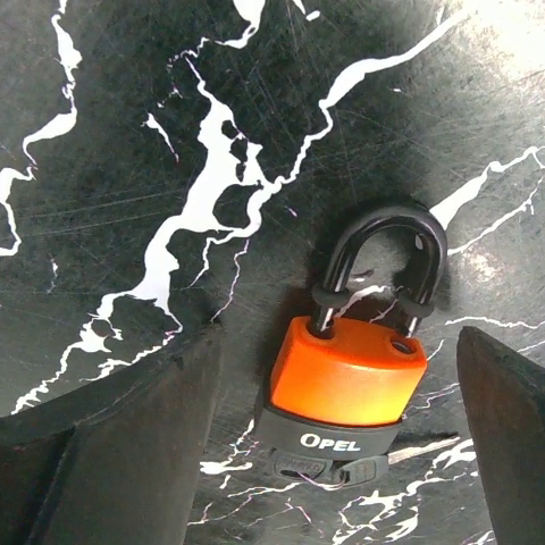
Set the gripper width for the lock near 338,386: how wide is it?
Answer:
approximately 4.1 cm
